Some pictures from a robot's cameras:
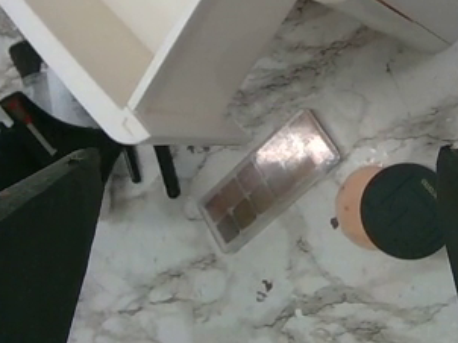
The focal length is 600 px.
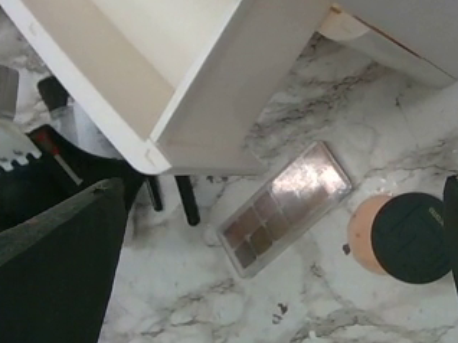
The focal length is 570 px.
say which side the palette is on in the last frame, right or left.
right
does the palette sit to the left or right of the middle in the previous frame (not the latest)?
right
